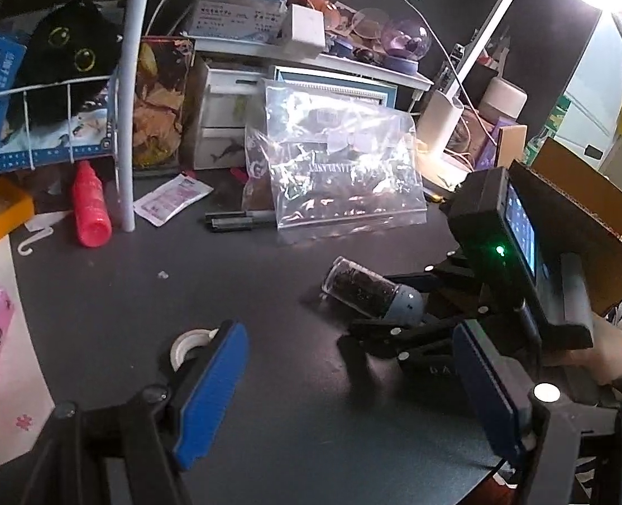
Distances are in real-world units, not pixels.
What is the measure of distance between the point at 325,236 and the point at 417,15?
49.5 centimetres

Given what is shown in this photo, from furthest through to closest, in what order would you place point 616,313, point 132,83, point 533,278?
1. point 616,313
2. point 132,83
3. point 533,278

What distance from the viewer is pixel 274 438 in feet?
0.643

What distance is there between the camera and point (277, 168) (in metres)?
0.322

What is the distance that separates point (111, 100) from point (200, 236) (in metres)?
0.149

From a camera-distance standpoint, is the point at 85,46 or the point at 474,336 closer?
the point at 474,336

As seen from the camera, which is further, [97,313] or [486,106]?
[486,106]

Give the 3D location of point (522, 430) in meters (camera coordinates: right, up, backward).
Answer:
(0.049, -0.044, -0.062)

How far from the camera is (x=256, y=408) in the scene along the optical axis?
0.209 metres

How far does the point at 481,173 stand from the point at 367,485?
21.7 centimetres

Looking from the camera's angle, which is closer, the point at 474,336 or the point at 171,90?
the point at 474,336

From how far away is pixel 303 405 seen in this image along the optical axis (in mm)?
219

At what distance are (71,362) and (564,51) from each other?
2.969 ft

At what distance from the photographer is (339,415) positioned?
0.219 metres

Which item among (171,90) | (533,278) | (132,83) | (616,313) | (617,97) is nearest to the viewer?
(533,278)

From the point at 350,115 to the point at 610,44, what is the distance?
1552mm

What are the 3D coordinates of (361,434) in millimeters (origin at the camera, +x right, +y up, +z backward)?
(32, -126, -211)

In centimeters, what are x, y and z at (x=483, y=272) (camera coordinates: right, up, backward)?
(9.2, -1.2, -16.8)

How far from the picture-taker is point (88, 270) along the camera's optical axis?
244 millimetres

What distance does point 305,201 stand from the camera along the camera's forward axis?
13.40 inches

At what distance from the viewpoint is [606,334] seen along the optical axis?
0.580 feet

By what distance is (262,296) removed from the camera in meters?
0.281

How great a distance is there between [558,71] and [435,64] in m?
0.280
